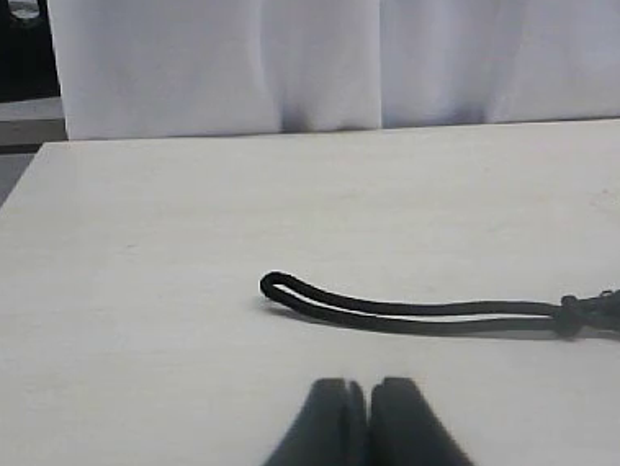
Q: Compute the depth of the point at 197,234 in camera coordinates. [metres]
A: Approximately 0.549 metres
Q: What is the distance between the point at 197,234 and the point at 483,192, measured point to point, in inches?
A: Approximately 8.1 inches
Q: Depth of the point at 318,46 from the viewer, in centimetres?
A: Approximately 65.5 centimetres
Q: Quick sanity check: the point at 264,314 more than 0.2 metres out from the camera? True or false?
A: True
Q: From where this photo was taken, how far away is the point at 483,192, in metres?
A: Approximately 0.579 metres
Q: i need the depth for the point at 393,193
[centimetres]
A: Approximately 58.4 centimetres
